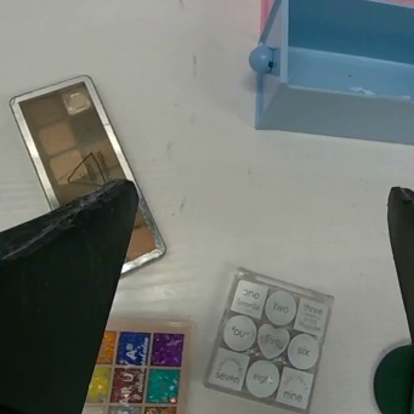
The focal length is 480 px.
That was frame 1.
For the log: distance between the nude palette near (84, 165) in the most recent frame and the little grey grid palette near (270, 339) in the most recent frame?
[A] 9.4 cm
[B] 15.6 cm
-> [B]
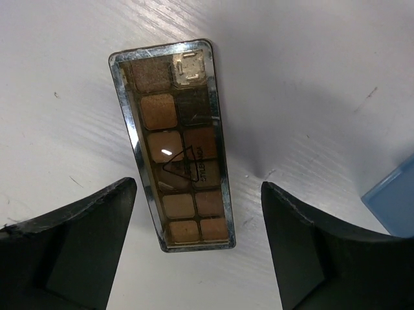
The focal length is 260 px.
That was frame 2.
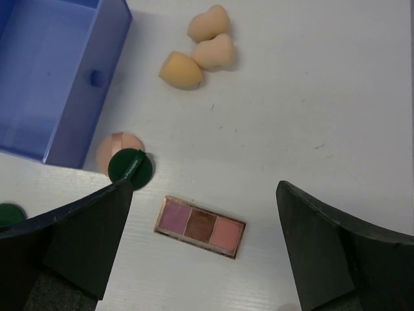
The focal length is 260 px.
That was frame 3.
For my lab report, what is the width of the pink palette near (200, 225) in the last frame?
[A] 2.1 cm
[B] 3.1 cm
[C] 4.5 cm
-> [C]
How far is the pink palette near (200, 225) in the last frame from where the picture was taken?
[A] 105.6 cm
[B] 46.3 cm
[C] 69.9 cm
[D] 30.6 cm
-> [D]
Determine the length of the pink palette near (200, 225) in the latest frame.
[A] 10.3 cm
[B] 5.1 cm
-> [A]
